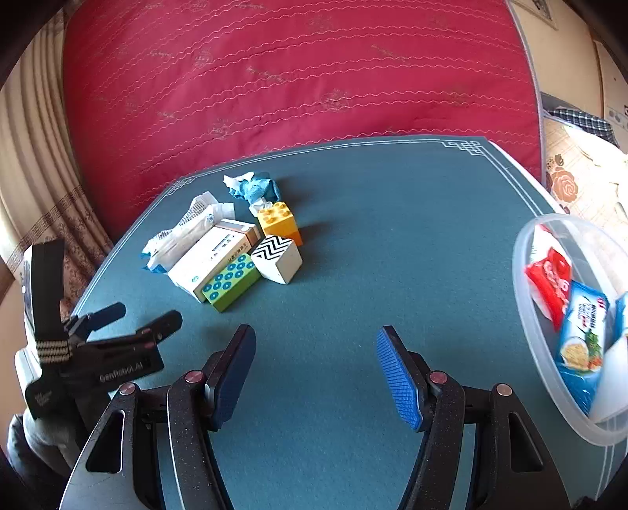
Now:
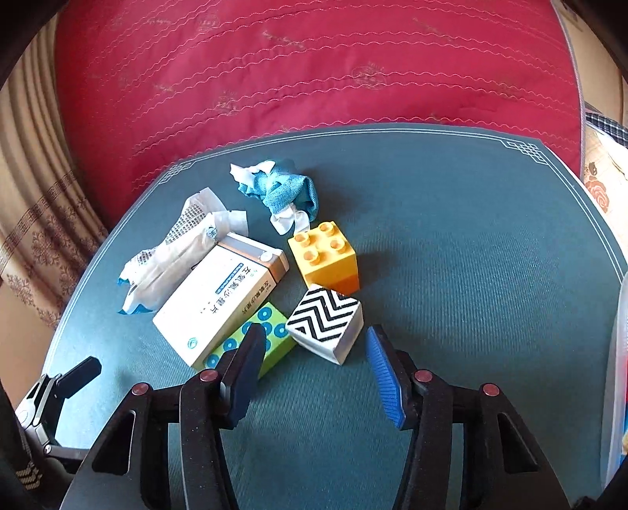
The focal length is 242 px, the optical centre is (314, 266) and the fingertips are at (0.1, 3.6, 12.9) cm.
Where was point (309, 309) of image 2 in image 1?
[265, 246]
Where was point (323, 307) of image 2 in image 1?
[273, 244]
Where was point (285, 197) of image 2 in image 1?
[257, 192]
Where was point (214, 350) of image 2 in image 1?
[209, 281]
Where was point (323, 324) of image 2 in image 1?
[271, 251]
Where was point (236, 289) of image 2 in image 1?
[225, 247]
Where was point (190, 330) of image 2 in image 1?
[194, 272]
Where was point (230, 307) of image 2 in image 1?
[221, 256]
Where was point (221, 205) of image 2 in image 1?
[217, 202]
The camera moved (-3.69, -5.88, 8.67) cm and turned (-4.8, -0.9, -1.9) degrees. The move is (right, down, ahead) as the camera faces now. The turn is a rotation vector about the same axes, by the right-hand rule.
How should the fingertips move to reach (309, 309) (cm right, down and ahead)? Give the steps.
In image 1: (265, 246)
Lens distortion: small
Without the rotation = (265, 246) rotated by (4.8, 0.9, 1.9) degrees = (269, 224)
Disparity in y = 224 − 309 = -85 px
Pixels from centre = 224 − 266 = -42 px
Depth = (focal length × move down − pixels from centre × move ahead) / disparity = (242 × (-5.88) − (-42) × 8.67) / (-85) = (-1422.96 − (-364.14)) / (-85) = -1058.82 / (-85) = 12.5 cm
Right of the camera = (x − centre x) × depth / focal length = (309 − 314) × 12.5 / 242 = -0.3 cm
Down from the camera = (y − centre y) × depth / focal length = (309 − 266) × 12.5 / 242 = 2.2 cm
From the fingertips = (right, down, depth) − fingertips = (-0.3, 2.2, 12.5) − (0.1, 3.6, 12.9) = (-0.4, -1.4, -0.4) cm
Between the fingers? maybe
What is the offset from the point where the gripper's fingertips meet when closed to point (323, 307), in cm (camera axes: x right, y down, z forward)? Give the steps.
In image 1: (273, 244)
Lens distortion: small
Without the rotation = (273, 244) rotated by (4.8, 0.9, 1.9) degrees = (278, 222)
Disparity in y = 222 − 307 = -85 px
Pixels from centre = 222 − 266 = -44 px
Depth = (focal length × move down − pixels from centre × move ahead) / disparity = (242 × (-5.88) − (-44) × 8.67) / (-85) = (-1422.96 − (-381.48)) / (-85) = -1041.48 / (-85) = 12.3 cm
Right of the camera = (x − centre x) × depth / focal length = (323 − 314) × 12.3 / 242 = 0.5 cm
Down from the camera = (y − centre y) × depth / focal length = (307 − 266) × 12.3 / 242 = 2.1 cm
From the fingertips = (right, down, depth) − fingertips = (0.5, 2.1, 12.3) − (0.1, 3.6, 12.9) = (0.4, -1.5, -0.6) cm
Between the fingers? maybe
